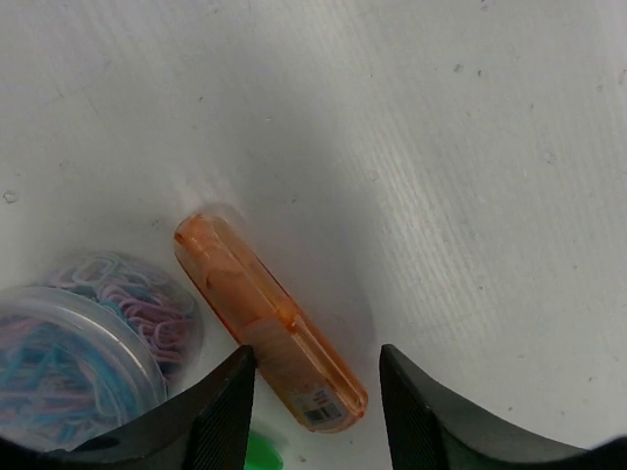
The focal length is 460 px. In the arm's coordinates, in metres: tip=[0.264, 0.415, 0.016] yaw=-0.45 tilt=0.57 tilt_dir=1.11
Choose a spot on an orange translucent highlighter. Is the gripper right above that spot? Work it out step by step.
Orange translucent highlighter: pixel (267, 338)
Where the gripper would land: (317, 342)
Offset right in the image ≈ -0.016 m
Offset up in the image ≈ 0.005 m
Image right, in the arm's axes = (cos(yaw), sin(yaw)) = (cos(-0.45), sin(-0.45)) = (0.900, -0.435)
Image up, in the arm's axes = (-sin(yaw), cos(yaw)) = (0.435, 0.900)
Move = offset right × image right + offset up × image up = -0.016 × (0.900, -0.435) + 0.005 × (0.435, 0.900) = (-0.012, 0.011) m
New position = tip + move = (0.264, 0.415) + (-0.012, 0.011) = (0.252, 0.426) m
Length of the move = √((-0.012)² + 0.011²) = 0.016 m
Lined up (within 0.02 m)? 0.016 < 0.02, so yes
